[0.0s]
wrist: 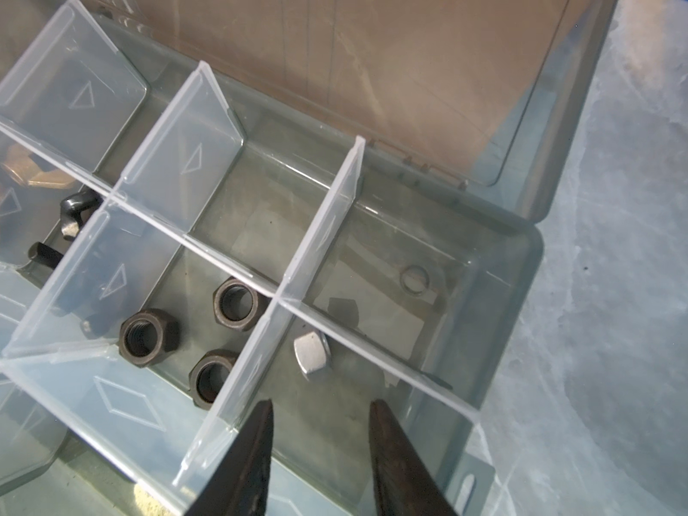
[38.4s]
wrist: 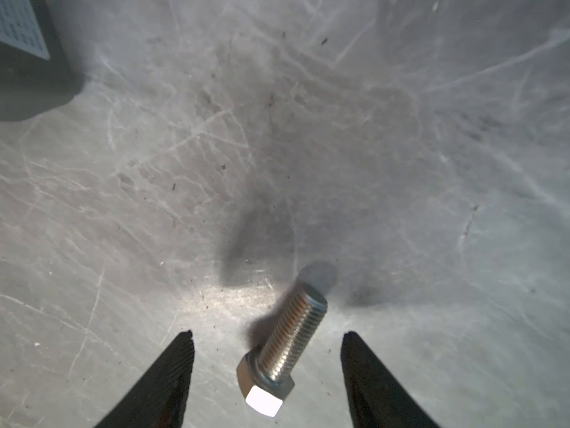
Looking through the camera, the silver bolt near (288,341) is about ten centimetres away.
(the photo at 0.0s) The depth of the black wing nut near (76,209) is fourteen centimetres.
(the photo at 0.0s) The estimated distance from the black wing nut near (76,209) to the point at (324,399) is sixteen centimetres.
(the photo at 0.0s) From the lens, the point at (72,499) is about fourteen centimetres away.
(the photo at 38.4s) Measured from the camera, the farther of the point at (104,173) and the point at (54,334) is the point at (54,334).
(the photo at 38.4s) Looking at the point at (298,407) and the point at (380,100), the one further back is the point at (298,407).
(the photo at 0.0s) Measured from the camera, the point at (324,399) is fourteen centimetres away.
